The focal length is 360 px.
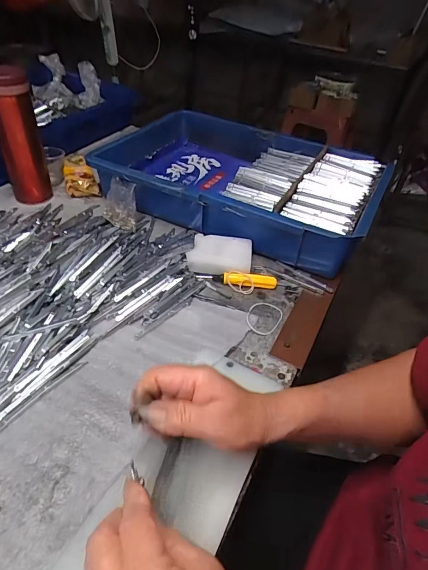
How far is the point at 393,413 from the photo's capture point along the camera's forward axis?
313 millimetres

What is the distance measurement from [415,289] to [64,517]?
1401 mm

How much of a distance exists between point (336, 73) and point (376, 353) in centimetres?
101.5

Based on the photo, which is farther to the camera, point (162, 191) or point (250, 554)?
point (162, 191)

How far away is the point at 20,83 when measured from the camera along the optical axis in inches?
18.54

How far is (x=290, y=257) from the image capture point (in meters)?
0.514

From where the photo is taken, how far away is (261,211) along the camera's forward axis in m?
0.461

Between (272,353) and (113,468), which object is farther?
(272,353)

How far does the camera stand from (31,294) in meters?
0.390

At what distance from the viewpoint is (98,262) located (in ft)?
1.480

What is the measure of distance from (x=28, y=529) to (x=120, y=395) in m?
0.119

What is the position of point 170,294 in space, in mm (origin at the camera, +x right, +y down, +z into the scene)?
(-52, 11, 438)

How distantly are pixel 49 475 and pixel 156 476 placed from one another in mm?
86

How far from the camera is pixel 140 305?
0.420m

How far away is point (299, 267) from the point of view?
49.8 centimetres

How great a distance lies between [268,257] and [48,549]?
0.396 meters

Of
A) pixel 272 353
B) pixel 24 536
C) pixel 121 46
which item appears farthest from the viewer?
pixel 121 46

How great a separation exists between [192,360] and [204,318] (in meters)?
0.064

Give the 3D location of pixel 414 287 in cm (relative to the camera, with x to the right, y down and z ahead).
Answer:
(75.3, 0.9, 137.0)

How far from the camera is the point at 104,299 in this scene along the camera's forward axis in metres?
0.420

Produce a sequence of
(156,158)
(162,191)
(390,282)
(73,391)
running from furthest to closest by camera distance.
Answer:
(390,282) > (156,158) > (162,191) > (73,391)

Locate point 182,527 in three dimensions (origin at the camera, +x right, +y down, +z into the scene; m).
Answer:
(-0.024, 0.181, 0.270)

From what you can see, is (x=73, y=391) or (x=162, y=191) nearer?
(x=73, y=391)
